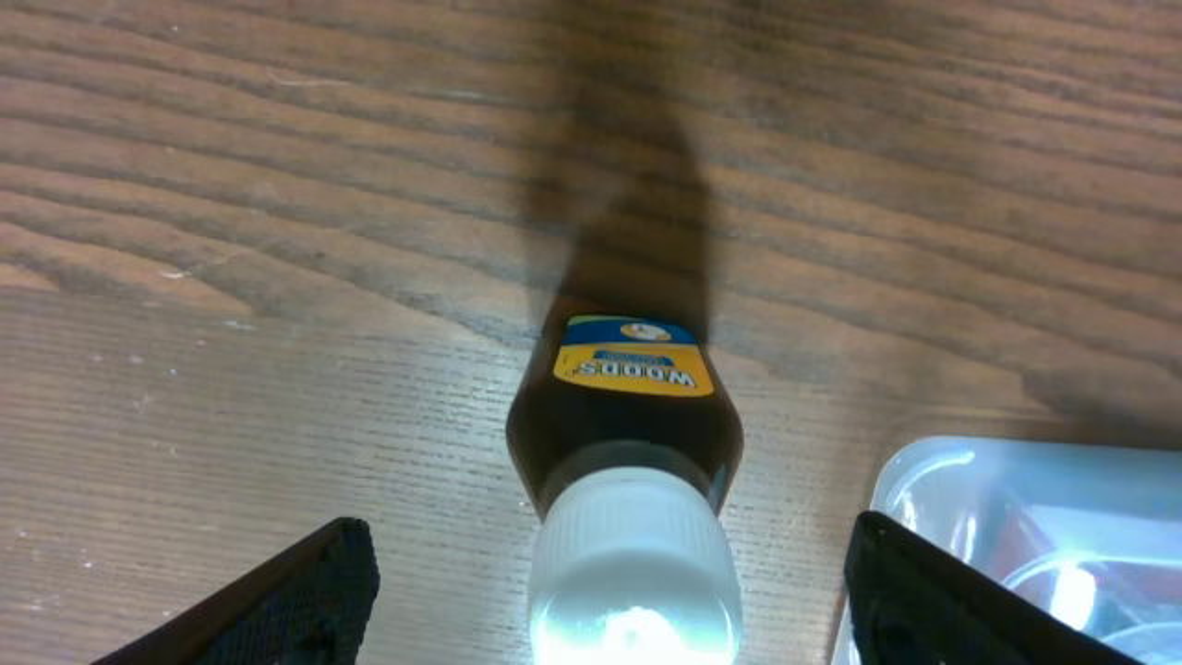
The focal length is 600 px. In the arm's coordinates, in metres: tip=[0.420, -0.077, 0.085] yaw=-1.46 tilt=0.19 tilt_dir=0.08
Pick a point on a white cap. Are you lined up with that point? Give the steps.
White cap: pixel (634, 582)
Spot straight below the gripper: (589, 546)
Error right in the image ≈ 0.006 m
Error up in the image ≈ 0.007 m (measured parallel to the ground, though from here the point appears below the landing spot)
Image right, in the arm's axes = (cos(yaw), sin(yaw)) = (cos(-1.46), sin(-1.46)) = (0.111, -0.994)
Image up, in the arm's axes = (-sin(yaw), cos(yaw)) = (0.994, 0.111)
Move = error right × image right + error up × image up = 0.006 × (0.111, -0.994) + 0.007 × (0.994, 0.111) = (0.008, -0.005) m
Target = tip + move = (0.420, -0.077) + (0.008, -0.005) = (0.428, -0.082) m
Length of the move = √(0.008² + (-0.005)²) = 0.009 m
Lined up (within 0.02 m)? 0.009 < 0.02, so yes
